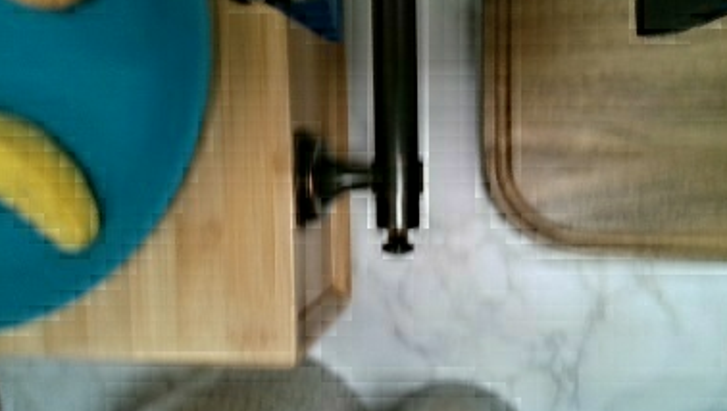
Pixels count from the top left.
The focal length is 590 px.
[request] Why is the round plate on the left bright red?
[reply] It's not red; it's teal blue.
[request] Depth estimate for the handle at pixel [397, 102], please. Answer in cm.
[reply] In this image, the depth of the handle at pixel [397, 102] is roughly 28.0 centimeters.
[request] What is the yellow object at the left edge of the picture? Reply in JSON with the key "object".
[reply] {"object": "banana"}
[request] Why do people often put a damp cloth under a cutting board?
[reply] It keeps the board from slipping while they chop.
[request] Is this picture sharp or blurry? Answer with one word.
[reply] Blurry
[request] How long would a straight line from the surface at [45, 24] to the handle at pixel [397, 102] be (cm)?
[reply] Measured point to point, the surface at [45, 24] and the handle at pixel [397, 102] are 16.1 centimeters apart.
